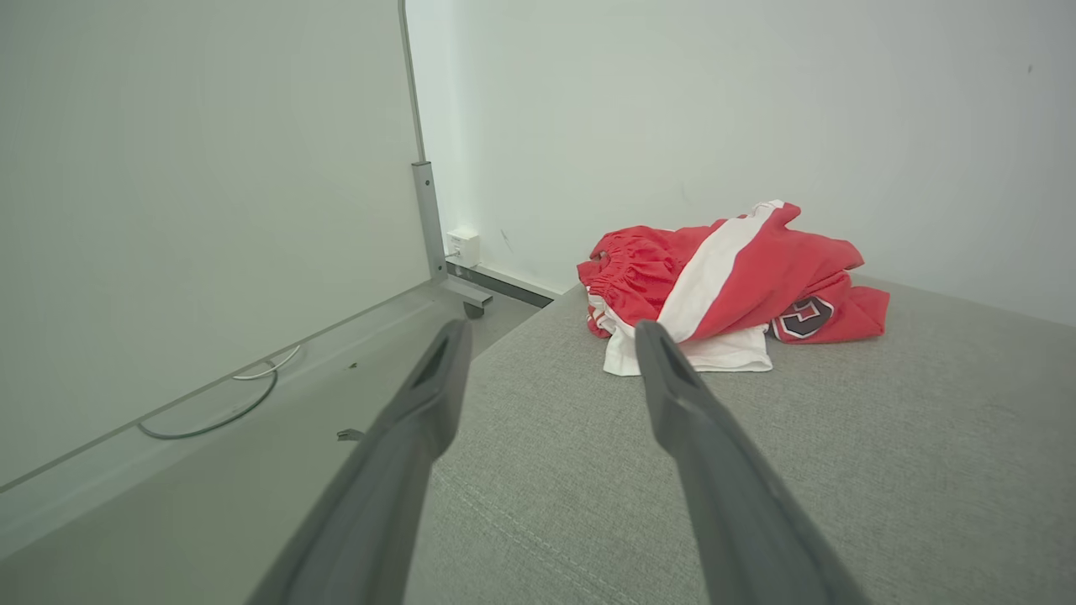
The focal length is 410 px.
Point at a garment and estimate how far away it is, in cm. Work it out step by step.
Location: (737, 278)
Endpoints: (587, 319), (846, 271)
Size in pixels = sqrt((846 - 587)**2 + (319 - 271)**2) = 263 px
Physical size ~ 21.6 cm
Distance = focal length * physical size / size in pixels = 410 * 21.6 / 263 = 33.7 cm
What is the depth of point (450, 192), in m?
1.04
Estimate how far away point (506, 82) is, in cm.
86.0
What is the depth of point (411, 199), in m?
0.91
